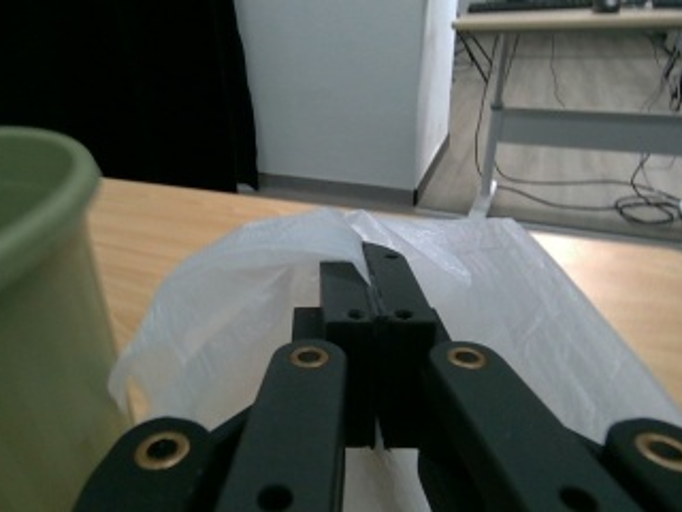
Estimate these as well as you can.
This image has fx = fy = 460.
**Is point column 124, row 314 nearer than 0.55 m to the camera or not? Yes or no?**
Yes

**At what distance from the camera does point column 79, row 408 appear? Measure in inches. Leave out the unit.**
7.6

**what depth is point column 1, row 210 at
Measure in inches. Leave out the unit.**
10.2

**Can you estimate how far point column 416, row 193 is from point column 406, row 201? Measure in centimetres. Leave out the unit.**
5.7

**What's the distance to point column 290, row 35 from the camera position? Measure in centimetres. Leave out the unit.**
178.3

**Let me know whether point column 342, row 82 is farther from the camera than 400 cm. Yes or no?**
No

